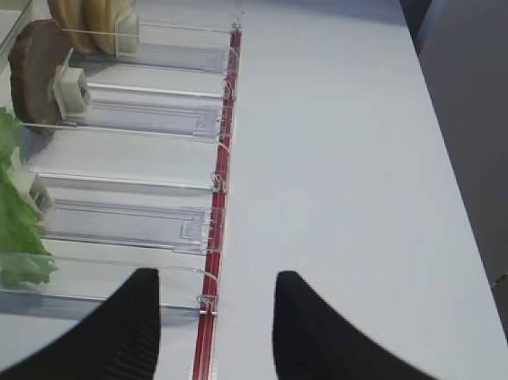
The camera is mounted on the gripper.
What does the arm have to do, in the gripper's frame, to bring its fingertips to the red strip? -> 0.009 m left, 0.115 m down and 0.139 m forward in the gripper frame.
